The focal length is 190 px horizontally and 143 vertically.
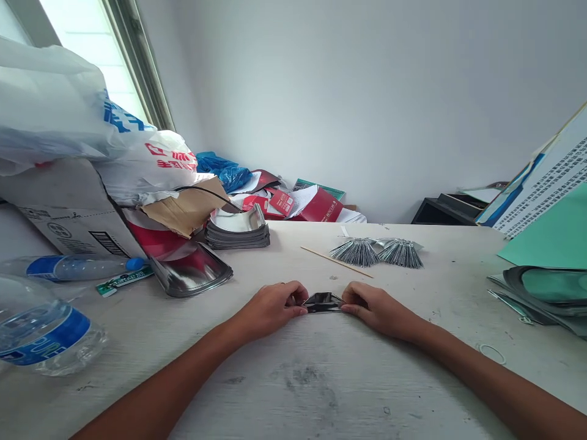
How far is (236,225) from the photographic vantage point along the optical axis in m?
0.45

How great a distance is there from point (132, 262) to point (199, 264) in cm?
12.7

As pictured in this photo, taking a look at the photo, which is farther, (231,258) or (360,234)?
(360,234)

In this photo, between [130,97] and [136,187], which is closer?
[136,187]

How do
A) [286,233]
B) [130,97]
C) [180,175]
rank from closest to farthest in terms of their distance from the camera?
[180,175]
[286,233]
[130,97]

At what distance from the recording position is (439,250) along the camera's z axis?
512 millimetres

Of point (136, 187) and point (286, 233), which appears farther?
point (286, 233)

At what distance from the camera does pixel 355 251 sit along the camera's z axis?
1.505 ft

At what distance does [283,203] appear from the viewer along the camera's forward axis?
976mm

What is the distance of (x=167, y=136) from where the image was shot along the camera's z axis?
0.46 metres

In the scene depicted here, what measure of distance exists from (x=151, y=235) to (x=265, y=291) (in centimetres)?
28.7

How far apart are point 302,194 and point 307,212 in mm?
213

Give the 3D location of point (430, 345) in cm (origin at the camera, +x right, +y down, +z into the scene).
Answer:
(18.3, 22.3, 25.9)

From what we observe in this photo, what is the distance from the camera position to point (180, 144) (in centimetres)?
49.8

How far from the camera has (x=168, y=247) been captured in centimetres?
45.5

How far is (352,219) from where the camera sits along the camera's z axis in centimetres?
113.8

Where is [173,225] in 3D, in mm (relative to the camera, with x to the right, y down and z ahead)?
(-236, 15, 381)

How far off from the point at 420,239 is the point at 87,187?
753mm

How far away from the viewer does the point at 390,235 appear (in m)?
0.57

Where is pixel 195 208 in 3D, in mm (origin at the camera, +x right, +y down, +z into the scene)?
(-231, -37, 457)

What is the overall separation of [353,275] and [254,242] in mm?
254

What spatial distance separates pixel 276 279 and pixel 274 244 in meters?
0.14

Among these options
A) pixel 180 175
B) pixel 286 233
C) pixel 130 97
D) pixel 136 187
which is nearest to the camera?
pixel 136 187
